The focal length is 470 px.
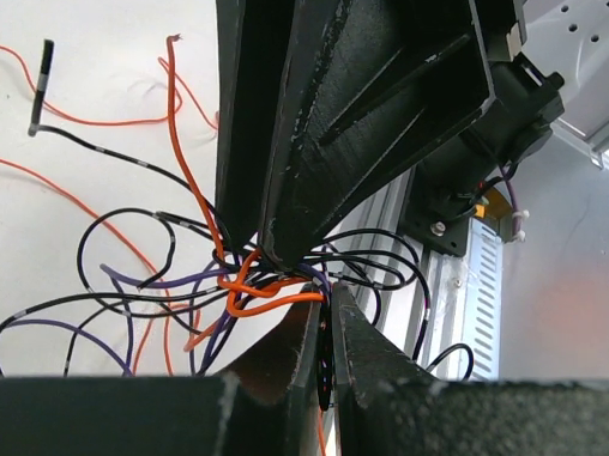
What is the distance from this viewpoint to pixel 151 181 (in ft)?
1.154

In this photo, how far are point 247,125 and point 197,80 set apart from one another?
331 millimetres

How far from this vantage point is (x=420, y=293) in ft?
1.300

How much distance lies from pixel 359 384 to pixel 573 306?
1.605ft

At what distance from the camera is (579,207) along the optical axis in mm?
594

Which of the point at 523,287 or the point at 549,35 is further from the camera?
the point at 523,287

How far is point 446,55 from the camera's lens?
0.404 ft

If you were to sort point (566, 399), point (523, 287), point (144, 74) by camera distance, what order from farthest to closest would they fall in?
1. point (523, 287)
2. point (144, 74)
3. point (566, 399)

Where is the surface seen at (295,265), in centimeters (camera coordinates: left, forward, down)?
(0.2, 13.1, 1.0)

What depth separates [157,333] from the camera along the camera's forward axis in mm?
288

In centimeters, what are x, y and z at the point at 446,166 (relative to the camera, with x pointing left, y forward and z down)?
(-13.6, 44.5, -5.8)

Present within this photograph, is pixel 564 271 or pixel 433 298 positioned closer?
pixel 433 298

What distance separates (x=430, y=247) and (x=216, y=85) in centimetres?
24.9

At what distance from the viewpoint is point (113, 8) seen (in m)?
0.447

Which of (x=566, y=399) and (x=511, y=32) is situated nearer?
(x=566, y=399)

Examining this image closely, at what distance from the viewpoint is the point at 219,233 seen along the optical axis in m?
0.143

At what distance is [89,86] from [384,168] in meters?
0.326

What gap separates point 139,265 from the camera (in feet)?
1.015

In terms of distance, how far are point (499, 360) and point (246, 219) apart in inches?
12.95

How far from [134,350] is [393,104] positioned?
220 mm

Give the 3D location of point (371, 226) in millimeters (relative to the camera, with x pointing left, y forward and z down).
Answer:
(-60, 420, -1)

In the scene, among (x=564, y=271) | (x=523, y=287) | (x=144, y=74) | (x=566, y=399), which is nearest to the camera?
(x=566, y=399)

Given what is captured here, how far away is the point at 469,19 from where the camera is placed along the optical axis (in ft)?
0.391
